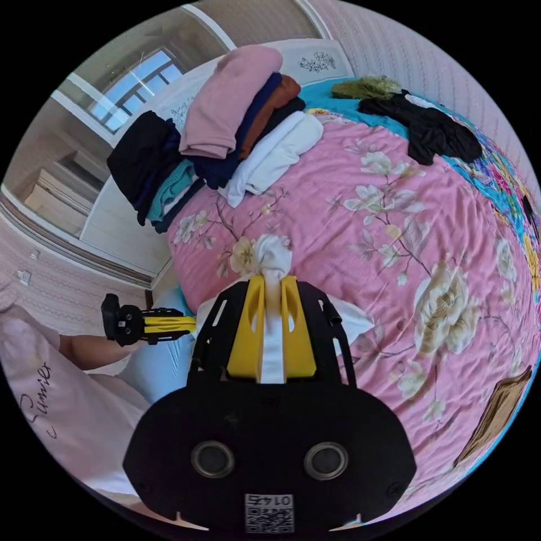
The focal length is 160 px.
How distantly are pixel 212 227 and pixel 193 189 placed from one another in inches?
9.00

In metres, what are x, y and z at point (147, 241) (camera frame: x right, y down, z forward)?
(-0.983, -0.275, 1.021)

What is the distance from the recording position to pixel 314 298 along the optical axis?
9.3 cm

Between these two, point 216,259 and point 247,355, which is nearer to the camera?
point 247,355

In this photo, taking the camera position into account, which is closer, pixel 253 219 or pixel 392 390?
pixel 392 390

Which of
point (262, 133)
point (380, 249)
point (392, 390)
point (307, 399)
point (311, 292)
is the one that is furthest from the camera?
point (262, 133)

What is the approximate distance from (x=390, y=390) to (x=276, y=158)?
47.6 cm

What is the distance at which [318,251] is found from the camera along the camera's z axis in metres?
0.254

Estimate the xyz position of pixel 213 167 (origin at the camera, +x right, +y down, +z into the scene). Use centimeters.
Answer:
(-12.3, -23.3, 28.2)

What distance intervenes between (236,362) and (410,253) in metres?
0.284

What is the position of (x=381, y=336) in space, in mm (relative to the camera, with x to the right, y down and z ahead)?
(154, 84, 179)

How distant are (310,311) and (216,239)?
321 millimetres

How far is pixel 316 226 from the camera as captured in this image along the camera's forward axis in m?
0.268

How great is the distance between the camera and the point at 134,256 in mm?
1035

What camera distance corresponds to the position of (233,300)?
3.62 inches

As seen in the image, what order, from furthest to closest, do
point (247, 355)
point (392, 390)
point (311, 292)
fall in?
point (392, 390), point (311, 292), point (247, 355)

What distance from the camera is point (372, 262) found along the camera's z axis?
0.218 meters

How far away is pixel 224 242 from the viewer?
0.336 metres

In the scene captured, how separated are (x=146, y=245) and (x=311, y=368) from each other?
1.450 m

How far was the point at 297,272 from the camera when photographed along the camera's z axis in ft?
0.839

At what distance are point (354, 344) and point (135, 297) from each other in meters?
1.677

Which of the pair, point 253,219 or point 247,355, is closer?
point 247,355

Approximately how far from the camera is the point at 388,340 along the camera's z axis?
172mm
